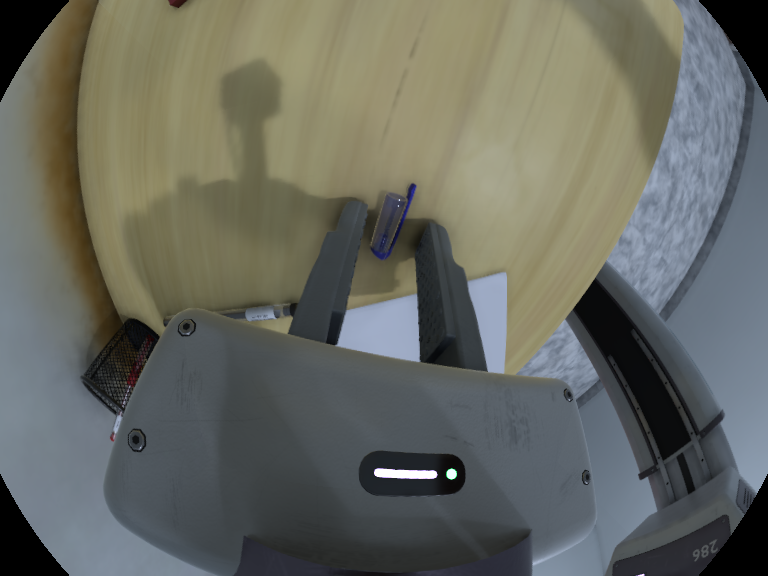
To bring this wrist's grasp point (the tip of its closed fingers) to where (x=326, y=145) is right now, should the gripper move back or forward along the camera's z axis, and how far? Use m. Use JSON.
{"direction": "back", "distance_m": 0.033}

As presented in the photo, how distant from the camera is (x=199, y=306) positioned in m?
0.17

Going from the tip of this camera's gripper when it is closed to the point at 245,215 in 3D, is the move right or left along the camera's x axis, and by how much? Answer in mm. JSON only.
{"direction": "left", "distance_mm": 85}

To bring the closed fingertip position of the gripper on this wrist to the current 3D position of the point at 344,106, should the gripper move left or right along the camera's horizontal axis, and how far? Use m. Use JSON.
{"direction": "left", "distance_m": 0.024}

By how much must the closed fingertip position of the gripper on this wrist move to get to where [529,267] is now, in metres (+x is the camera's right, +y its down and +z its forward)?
(0.088, 0.026, 0.005)

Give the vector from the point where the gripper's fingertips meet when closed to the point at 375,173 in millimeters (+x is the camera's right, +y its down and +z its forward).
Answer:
(-10, -17, -24)

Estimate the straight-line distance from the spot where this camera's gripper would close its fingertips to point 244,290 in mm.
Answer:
112

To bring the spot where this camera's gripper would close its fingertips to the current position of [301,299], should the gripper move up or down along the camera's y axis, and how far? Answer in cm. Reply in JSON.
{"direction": "down", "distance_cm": 4.2}

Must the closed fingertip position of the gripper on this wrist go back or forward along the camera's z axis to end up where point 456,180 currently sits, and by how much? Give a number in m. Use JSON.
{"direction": "back", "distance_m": 0.023}

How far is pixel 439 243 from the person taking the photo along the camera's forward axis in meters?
0.11

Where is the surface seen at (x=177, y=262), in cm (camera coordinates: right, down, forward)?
(-15.3, -1.9, 14.7)

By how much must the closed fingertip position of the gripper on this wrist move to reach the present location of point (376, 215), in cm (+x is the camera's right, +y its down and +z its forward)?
(-0.9, 0.1, -1.1)

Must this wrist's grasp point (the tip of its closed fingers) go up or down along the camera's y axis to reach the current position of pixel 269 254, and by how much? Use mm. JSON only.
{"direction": "down", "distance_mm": 19}

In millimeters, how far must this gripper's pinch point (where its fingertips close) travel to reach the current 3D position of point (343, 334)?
90

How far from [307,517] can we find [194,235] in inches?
6.76

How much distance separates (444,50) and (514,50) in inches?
1.41

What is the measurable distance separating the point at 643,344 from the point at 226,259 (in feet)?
2.20

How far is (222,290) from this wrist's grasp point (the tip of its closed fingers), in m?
0.13

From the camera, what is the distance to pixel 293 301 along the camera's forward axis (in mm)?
165

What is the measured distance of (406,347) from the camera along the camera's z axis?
188 millimetres
